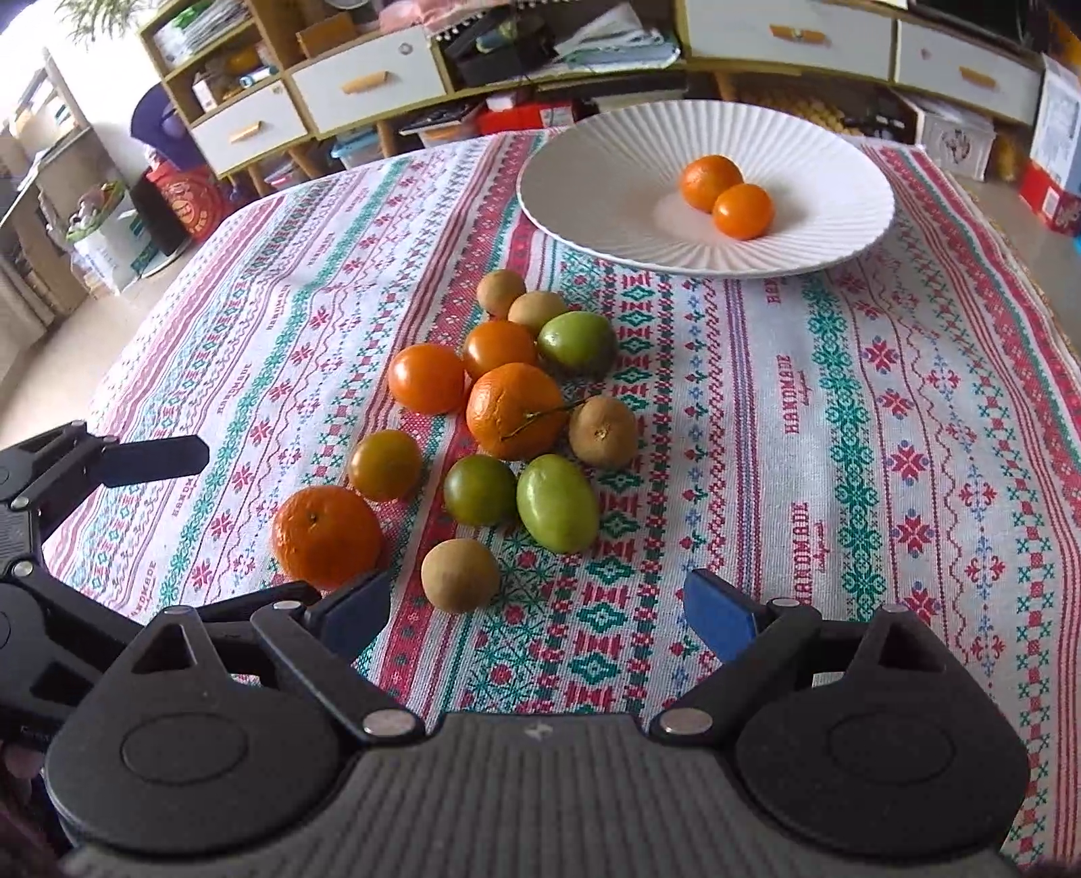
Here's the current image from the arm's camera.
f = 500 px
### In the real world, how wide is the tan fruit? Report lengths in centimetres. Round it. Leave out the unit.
3

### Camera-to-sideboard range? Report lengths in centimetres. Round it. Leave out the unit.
89

